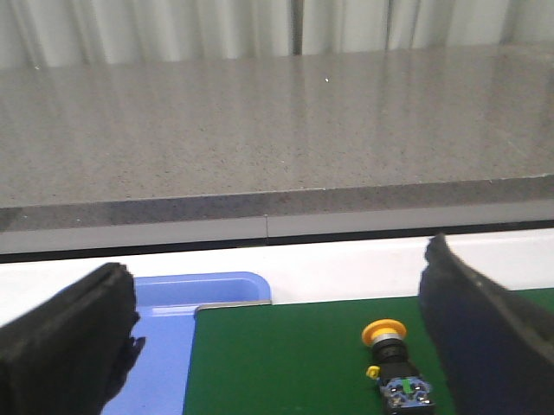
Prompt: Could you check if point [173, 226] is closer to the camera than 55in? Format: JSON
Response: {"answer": true}

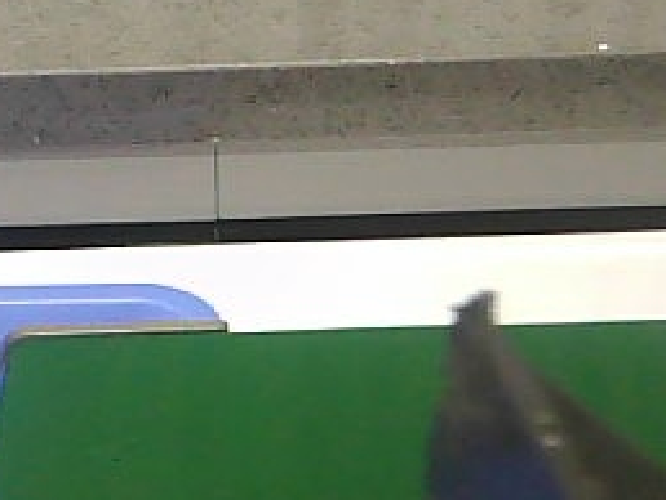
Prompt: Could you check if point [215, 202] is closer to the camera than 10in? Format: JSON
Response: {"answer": false}

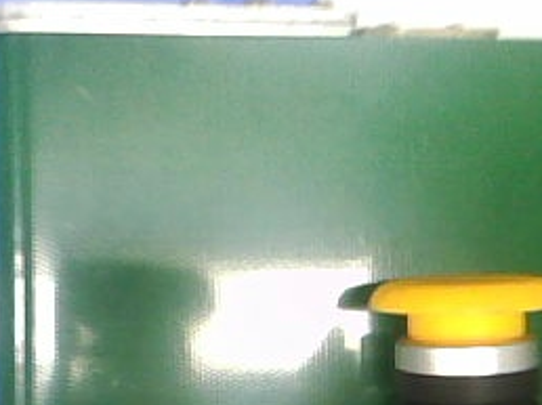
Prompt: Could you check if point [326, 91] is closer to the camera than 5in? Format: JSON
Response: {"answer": false}

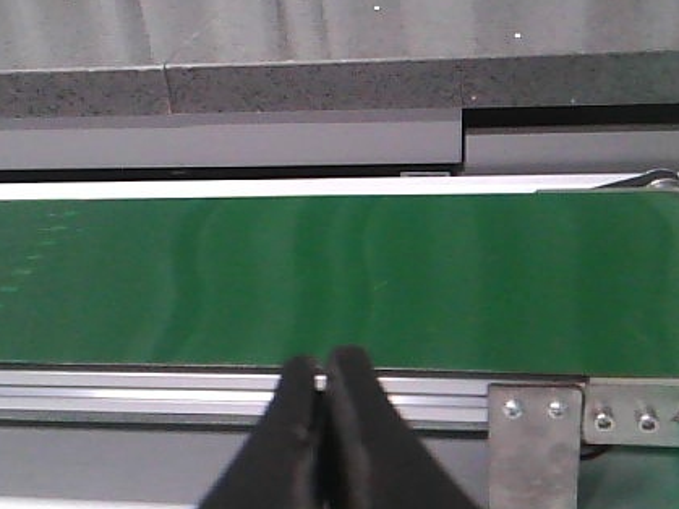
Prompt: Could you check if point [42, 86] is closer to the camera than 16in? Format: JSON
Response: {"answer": false}

